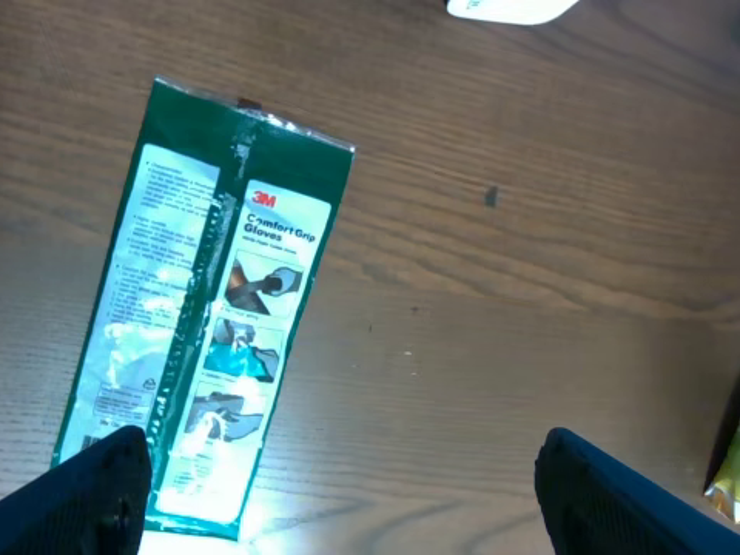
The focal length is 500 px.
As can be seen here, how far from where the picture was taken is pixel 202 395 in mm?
339

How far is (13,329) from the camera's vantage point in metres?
0.308

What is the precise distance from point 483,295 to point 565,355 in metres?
0.100

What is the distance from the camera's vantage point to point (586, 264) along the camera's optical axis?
0.435 m

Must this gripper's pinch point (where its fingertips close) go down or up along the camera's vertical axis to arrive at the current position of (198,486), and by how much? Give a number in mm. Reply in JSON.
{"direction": "down", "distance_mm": 115}

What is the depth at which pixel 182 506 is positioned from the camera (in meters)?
0.348

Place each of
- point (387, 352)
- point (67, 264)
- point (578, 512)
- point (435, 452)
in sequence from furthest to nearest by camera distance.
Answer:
point (435, 452) → point (387, 352) → point (67, 264) → point (578, 512)

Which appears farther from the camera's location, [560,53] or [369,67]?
[560,53]

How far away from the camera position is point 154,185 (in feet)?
1.029

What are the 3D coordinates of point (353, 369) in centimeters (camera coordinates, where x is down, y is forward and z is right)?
(7.0, 38.5, -1.3)

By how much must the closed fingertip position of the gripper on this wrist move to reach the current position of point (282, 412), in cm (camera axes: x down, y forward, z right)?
(6.8, 27.9, -5.9)

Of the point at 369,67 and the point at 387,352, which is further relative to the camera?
the point at 387,352

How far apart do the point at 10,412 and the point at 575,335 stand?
1.434 feet

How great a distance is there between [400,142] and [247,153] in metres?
0.111

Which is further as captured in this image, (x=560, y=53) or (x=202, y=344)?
(x=560, y=53)

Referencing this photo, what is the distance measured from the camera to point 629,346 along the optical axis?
0.464 meters

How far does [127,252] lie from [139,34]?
138 millimetres

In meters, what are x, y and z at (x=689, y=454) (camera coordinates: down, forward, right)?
(0.174, 0.508, 0.314)

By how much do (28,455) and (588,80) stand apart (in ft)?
1.635

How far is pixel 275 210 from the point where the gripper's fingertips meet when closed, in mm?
261

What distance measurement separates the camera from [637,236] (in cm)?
44.7

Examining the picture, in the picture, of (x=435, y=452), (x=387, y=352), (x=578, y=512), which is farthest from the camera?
(x=435, y=452)

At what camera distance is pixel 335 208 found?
35.8 cm

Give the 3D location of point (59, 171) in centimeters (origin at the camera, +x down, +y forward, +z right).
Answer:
(-6.7, 30.3, -19.6)

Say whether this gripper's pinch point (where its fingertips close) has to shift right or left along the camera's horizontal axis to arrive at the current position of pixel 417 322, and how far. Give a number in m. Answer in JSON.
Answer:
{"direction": "right", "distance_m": 0.043}

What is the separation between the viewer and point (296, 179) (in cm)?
34.3

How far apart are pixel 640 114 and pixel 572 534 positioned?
0.431m
